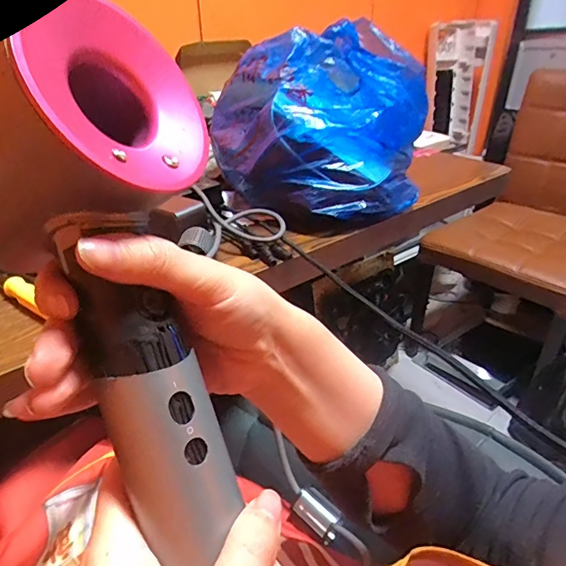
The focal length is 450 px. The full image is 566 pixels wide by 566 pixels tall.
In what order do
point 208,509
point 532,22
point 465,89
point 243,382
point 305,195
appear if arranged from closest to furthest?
point 208,509
point 243,382
point 305,195
point 465,89
point 532,22

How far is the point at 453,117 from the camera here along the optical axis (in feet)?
5.32

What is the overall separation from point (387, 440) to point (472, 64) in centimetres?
160.9

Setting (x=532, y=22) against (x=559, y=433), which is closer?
(x=559, y=433)

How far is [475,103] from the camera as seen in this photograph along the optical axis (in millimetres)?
1673

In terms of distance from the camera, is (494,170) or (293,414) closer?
(293,414)

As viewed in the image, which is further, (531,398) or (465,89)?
(465,89)

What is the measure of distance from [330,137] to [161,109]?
415 millimetres

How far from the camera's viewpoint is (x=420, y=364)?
144.7cm

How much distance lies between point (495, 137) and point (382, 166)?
4.154ft

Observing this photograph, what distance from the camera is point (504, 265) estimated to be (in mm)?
1161

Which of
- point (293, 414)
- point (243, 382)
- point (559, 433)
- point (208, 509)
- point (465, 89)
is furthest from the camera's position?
point (465, 89)

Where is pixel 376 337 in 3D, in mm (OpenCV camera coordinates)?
(265, 155, 1272)

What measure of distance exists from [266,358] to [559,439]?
3.744 feet

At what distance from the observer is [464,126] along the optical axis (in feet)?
5.39

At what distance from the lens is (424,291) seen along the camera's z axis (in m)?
1.43

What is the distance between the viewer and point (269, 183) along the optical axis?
0.62 metres

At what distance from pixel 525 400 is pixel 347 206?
3.210 feet

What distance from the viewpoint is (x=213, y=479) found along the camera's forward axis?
169 mm

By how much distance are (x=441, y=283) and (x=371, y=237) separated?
1.14m

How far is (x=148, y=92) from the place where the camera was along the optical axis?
182mm

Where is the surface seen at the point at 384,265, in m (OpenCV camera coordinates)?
(0.298, -0.051, 1.318)

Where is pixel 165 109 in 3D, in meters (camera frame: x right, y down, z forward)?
(-0.048, -0.072, 0.185)
